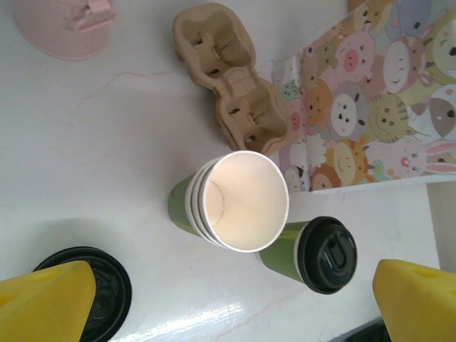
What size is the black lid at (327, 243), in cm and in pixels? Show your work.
Real size: about 8.5 cm
Edge pixels: (327, 217), (327, 293)
Apparent size = 293 - 217 = 76 px
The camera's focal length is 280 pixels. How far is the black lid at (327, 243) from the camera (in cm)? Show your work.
Distance from the camera = focal length * real size / apparent size = 280 * 8.5 / 76 = 31.3 cm
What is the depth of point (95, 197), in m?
0.312
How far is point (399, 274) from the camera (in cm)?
8.0
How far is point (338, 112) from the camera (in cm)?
34.5
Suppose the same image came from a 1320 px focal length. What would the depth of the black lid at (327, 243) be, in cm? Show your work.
Distance from the camera = focal length * real size / apparent size = 1320 * 8.5 / 76 = 147.6 cm
